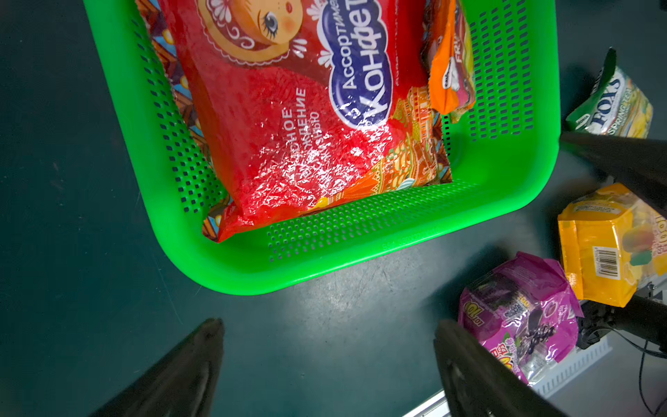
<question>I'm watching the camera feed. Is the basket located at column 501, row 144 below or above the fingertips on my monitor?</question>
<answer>above</answer>
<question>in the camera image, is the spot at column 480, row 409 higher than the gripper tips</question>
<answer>no</answer>
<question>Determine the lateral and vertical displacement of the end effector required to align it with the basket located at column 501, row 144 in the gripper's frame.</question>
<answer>19.8 centimetres to the right / 2.4 centimetres up</answer>
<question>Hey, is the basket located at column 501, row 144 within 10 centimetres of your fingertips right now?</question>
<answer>no</answer>
